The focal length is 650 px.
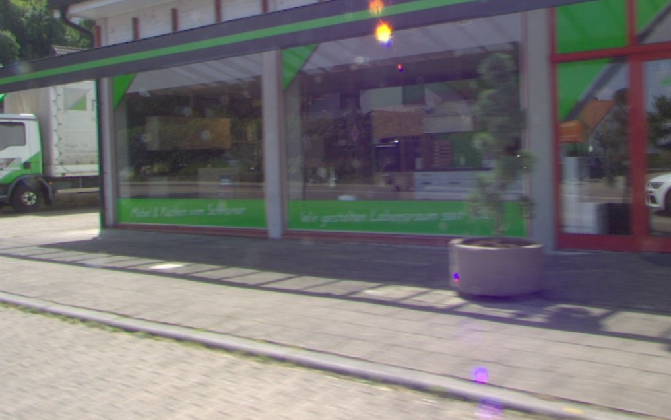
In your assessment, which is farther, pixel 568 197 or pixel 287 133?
pixel 287 133

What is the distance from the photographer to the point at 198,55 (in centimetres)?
829

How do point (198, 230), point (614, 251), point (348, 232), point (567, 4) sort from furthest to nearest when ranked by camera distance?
point (198, 230) > point (348, 232) > point (614, 251) > point (567, 4)

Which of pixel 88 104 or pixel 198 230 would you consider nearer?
pixel 198 230

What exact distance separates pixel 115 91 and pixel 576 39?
9183mm

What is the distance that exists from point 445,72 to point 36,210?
12.6 m

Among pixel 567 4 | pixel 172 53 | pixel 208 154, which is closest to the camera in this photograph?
pixel 567 4

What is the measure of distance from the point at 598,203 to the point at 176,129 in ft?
29.6

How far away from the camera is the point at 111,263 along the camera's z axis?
8534 mm

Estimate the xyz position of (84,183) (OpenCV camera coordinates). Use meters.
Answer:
(-7.04, -0.76, 19.49)

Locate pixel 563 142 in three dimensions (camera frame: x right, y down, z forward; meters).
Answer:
(2.74, -0.76, 7.47)

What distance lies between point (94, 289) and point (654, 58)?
249 inches

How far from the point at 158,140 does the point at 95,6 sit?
2.67 meters

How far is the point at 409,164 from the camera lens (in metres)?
11.5

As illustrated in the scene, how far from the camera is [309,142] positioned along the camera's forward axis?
1422 cm

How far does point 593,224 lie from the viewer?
24.5 feet

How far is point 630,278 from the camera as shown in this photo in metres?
5.81

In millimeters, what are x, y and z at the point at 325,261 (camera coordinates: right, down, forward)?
(-99, 608, 8150)

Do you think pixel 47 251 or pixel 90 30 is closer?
pixel 47 251

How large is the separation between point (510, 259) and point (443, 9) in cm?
239

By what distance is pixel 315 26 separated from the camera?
7062mm

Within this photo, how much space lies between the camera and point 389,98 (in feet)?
38.8

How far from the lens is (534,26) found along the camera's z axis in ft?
24.6
